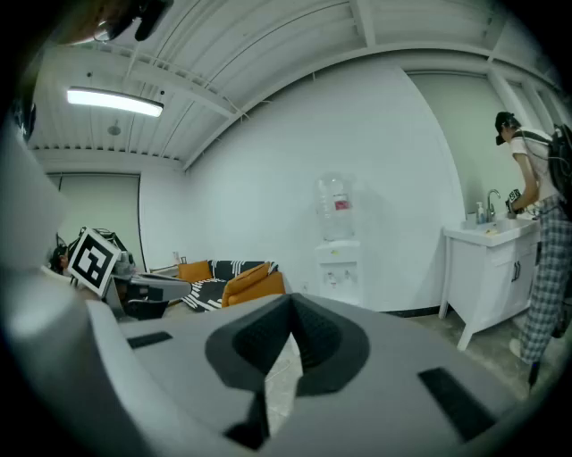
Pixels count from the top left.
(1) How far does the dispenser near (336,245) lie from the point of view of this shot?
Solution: Close to 85 cm.
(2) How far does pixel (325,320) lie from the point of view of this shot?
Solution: Close to 7 cm.
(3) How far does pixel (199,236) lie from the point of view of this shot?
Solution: Close to 244 cm.
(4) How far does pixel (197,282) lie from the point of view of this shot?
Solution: Close to 183 cm.
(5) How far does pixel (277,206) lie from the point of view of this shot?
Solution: Close to 148 cm.
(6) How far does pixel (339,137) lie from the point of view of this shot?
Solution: Close to 109 cm.
